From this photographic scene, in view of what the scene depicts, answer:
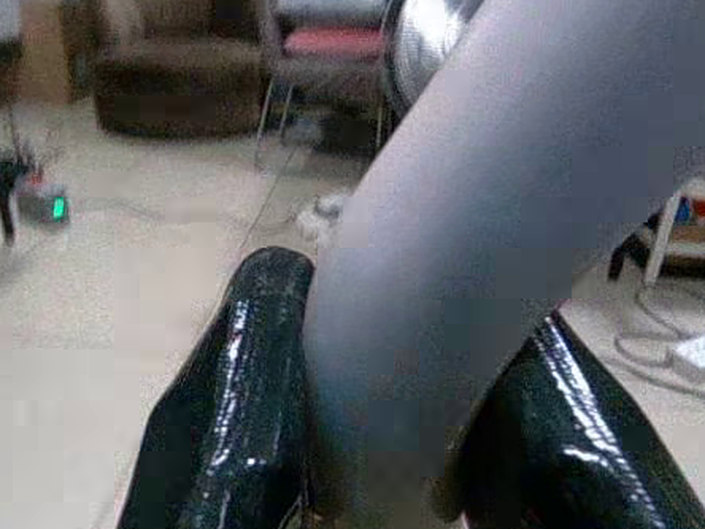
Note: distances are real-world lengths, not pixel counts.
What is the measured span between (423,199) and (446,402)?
0.021 meters

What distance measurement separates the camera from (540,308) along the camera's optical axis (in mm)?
63

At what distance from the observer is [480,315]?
0.061m

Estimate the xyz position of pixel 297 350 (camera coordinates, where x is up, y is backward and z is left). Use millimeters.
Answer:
(-9, -68, 6)

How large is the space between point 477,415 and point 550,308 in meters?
0.014

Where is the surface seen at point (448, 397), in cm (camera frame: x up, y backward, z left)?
(-1.3, -6.5, -0.9)

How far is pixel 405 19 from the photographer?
3.739 feet

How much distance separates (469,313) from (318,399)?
0.062 ft

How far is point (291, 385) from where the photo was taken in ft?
0.207

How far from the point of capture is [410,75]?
1.145 meters

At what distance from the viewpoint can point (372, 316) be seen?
0.063 metres

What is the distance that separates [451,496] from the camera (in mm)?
75

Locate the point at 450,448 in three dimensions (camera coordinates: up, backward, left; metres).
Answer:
(-0.019, -0.069, -0.010)

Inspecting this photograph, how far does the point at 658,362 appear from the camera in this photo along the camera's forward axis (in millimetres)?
1210

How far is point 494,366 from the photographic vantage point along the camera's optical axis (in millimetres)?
64

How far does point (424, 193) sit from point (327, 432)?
0.091ft
